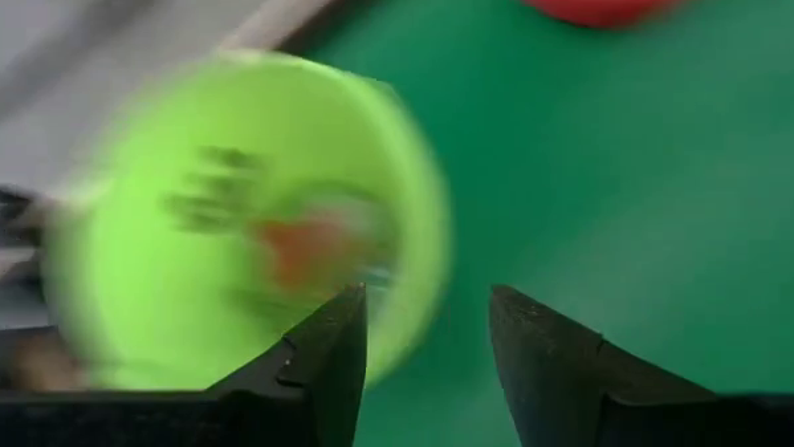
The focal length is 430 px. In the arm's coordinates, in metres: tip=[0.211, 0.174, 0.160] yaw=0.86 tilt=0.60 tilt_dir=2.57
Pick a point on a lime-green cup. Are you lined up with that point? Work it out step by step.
Lime-green cup: pixel (268, 202)
Where the gripper would land if lowered straight down: (433, 321)
Gap right in the picture ≈ -0.104 m
Gap up in the picture ≈ 0.074 m
Picture right, in the arm's axes = (cos(yaw), sin(yaw)) = (cos(0.86), sin(0.86)) = (0.652, 0.758)
Picture up, in the arm's axes = (-sin(yaw), cos(yaw)) = (-0.758, 0.652)
Move = gap right × picture right + gap up × picture up = -0.104 × (0.652, 0.758) + 0.074 × (-0.758, 0.652) = (-0.124, -0.031) m
Target = tip + move = (0.211, 0.174) + (-0.124, -0.031) = (0.087, 0.143) m
Distance to move = √((-0.124)² + (-0.031)²) = 0.128 m
Lined up (within 0.02 m)? 0.128 ≥ 0.02, so no
